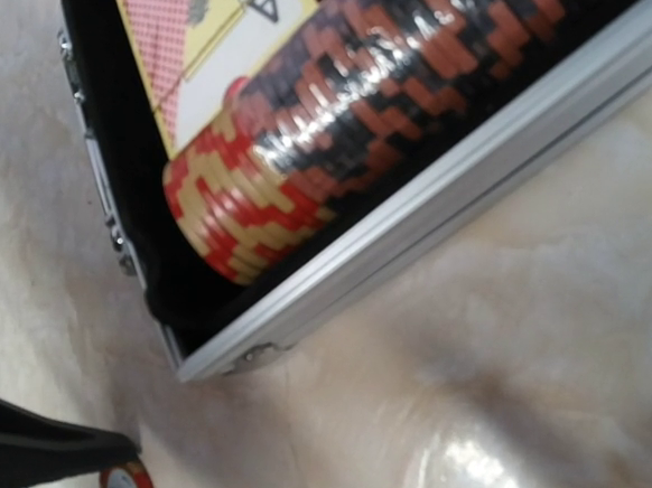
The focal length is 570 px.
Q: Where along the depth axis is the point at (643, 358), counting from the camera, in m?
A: Its depth is about 0.11 meters.
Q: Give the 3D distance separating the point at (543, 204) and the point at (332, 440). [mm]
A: That's roughly 86 millimeters.
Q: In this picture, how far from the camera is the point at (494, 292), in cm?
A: 13 centimeters or so.
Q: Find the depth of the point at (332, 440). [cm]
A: I'd estimate 16 centimeters.
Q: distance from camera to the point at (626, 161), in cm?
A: It's roughly 11 centimeters from the lens.
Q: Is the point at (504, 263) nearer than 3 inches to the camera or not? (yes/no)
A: No.
